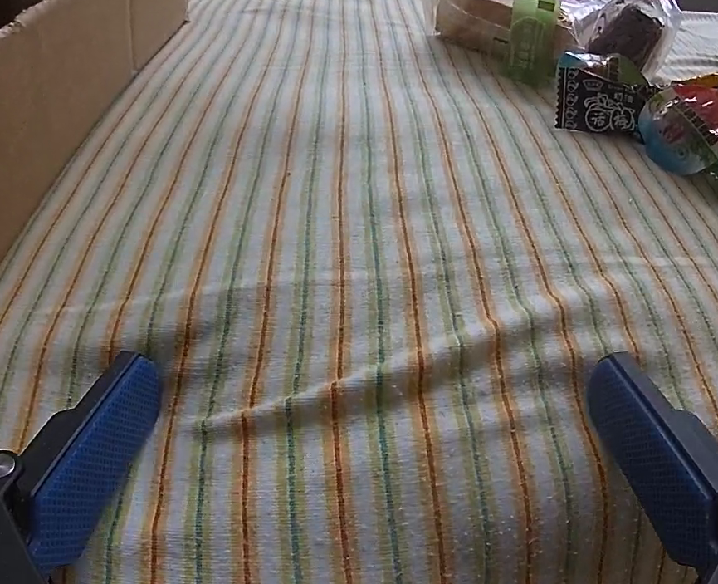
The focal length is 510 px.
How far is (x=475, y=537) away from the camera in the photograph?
92mm

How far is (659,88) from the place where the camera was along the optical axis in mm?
183

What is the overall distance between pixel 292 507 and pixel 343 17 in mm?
276

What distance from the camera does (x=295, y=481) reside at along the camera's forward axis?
0.097m

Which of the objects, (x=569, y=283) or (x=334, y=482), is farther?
(x=569, y=283)

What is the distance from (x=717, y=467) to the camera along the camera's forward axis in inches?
2.59

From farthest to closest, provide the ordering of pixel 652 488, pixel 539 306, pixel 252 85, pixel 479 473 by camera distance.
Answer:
pixel 252 85 → pixel 539 306 → pixel 479 473 → pixel 652 488

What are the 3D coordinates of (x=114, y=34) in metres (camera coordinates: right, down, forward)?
(-0.103, -0.102, 0.174)

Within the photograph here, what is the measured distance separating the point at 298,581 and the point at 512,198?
0.416 ft

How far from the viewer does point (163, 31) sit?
9.03 inches

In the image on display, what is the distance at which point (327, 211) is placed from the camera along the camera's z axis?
0.490ft

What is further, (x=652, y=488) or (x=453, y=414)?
(x=453, y=414)

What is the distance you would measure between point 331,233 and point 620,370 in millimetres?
84

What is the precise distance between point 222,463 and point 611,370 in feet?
0.275

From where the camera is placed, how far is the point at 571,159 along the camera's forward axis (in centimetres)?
17.6

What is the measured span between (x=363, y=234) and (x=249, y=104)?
8.8 centimetres

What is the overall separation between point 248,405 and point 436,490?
0.042m

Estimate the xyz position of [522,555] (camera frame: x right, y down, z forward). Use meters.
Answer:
(0.032, 0.055, 0.091)

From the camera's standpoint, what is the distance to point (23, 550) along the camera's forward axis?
2.10 inches

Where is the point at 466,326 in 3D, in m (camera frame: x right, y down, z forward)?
(0.026, 0.009, 0.122)

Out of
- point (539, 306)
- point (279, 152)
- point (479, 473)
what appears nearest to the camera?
point (479, 473)

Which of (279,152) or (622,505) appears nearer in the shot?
(622,505)

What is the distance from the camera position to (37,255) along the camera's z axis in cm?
13.2
